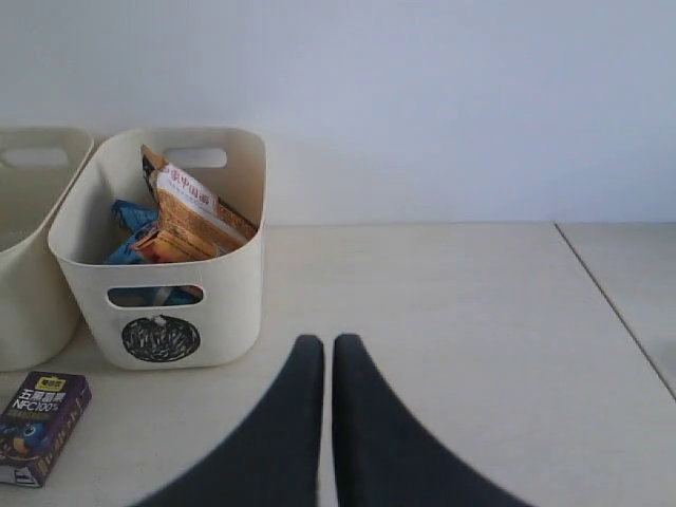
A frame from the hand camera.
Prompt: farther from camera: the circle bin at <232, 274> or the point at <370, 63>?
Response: point at <370, 63>

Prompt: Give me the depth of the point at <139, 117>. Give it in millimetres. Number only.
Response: 596

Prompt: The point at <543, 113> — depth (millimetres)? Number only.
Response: 611

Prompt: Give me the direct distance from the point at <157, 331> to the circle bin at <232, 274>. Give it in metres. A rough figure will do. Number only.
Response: 0.09

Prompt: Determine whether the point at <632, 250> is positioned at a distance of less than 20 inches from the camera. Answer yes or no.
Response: no

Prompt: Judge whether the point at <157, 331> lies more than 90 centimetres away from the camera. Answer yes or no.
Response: no

